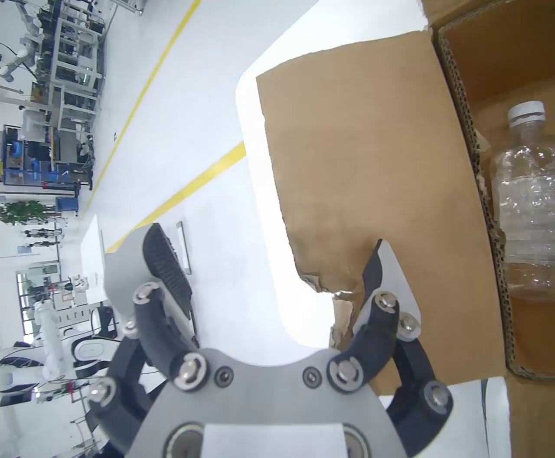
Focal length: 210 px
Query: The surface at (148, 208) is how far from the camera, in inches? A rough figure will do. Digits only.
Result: 91
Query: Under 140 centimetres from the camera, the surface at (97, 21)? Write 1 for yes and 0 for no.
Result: 0
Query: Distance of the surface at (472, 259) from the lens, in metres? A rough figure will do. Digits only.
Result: 0.11
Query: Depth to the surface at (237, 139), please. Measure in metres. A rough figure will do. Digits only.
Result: 1.32
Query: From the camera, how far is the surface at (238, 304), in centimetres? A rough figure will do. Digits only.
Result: 143
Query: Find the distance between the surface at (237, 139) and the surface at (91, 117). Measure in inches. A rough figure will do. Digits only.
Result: 168
